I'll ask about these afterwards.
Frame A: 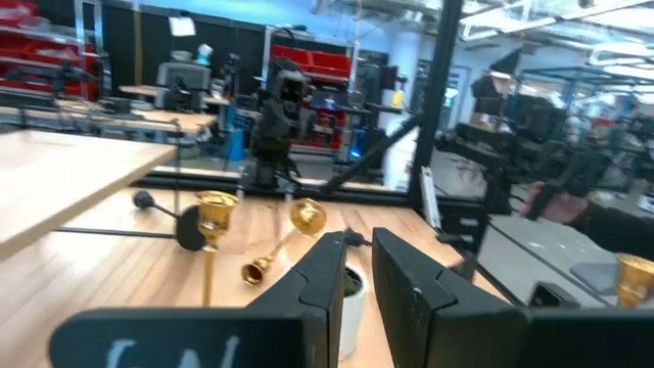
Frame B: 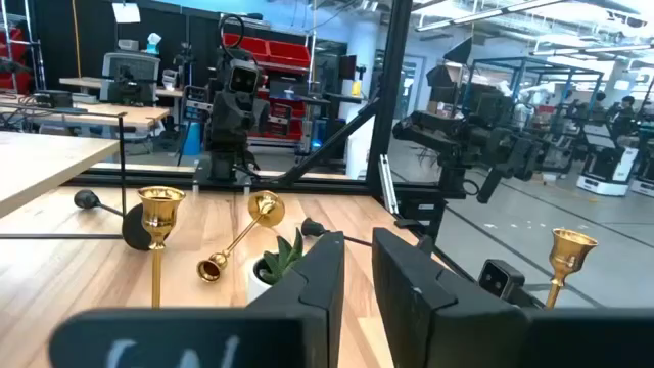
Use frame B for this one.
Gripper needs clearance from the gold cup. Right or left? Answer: right
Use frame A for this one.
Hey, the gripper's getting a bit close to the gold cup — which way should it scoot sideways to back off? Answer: left
